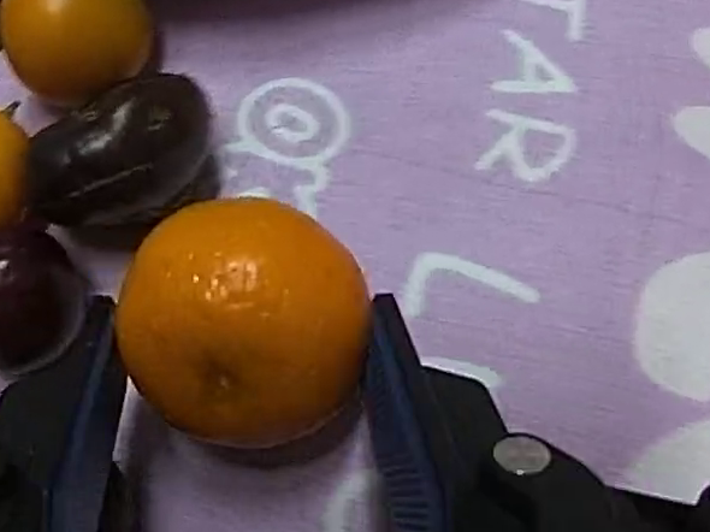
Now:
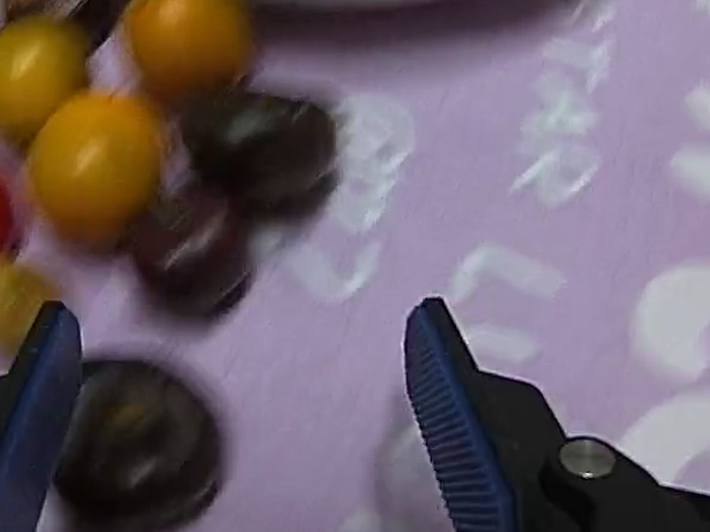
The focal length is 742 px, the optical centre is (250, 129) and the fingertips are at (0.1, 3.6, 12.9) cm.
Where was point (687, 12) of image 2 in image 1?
out of view
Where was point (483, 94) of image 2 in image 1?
[440, 56]
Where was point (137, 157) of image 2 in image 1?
out of view
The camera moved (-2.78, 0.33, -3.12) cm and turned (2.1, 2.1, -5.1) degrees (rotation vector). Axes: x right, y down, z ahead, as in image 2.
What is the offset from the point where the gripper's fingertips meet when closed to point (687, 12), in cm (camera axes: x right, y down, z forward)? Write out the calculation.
Match in image 1: out of view, so can't triangulate
Depth ≈ 21.3 cm
Right of the camera ≈ 14.5 cm
Down from the camera ≈ -3.9 cm
Offset = (right, down, depth) - fingertips = (14.5, -3.9, 21.3) - (0.1, 3.6, 12.9) = (14.4, -7.5, 8.4) cm
Between the fingers? no
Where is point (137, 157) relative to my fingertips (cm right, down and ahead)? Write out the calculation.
Match in image 1: out of view, so can't triangulate
Depth ≈ 18.1 cm
Right of the camera = (x - centre x) · depth / focal length = (137 - 250) · 18.1 / 742 = -2.8 cm
Down from the camera = (y - centre y) · depth / focal length = (157 - 129) · 18.1 / 742 = 0.7 cm
Offset = (right, down, depth) - fingertips = (-2.8, 0.7, 18.1) - (0.1, 3.6, 12.9) = (-2.9, -2.9, 5.2) cm
Between the fingers? no
